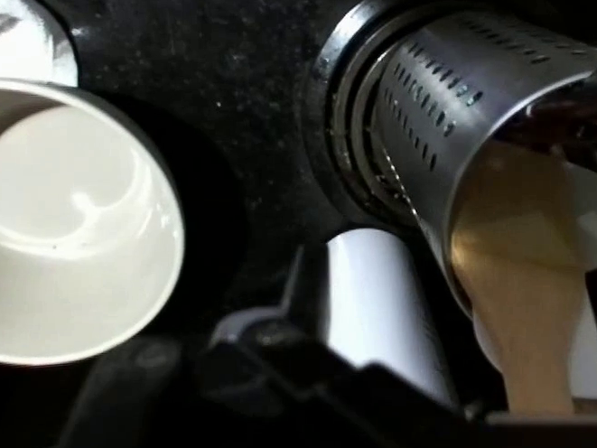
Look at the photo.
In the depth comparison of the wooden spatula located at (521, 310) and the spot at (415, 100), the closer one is the wooden spatula located at (521, 310).
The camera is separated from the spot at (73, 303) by 0.41 m.
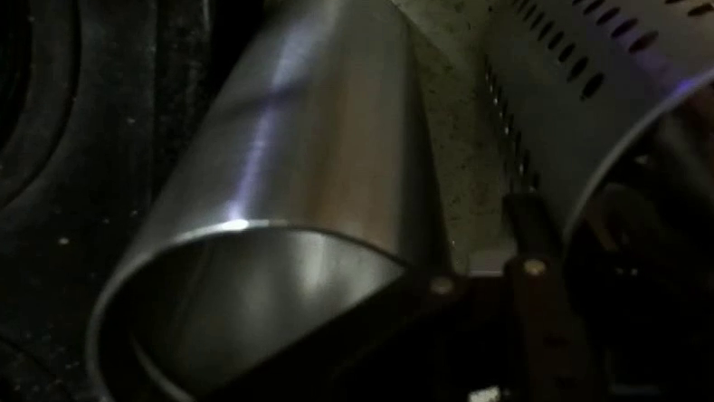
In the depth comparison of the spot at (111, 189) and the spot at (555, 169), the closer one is the spot at (555, 169).
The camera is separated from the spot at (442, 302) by 0.12 m.
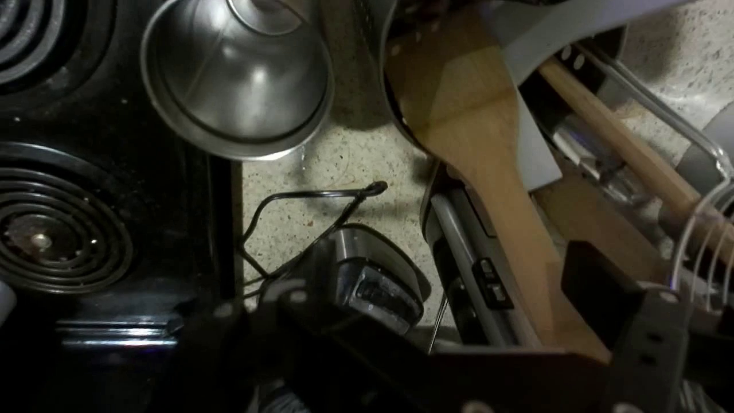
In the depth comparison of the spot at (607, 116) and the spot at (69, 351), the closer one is the spot at (607, 116).
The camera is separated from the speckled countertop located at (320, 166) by 0.44 m.
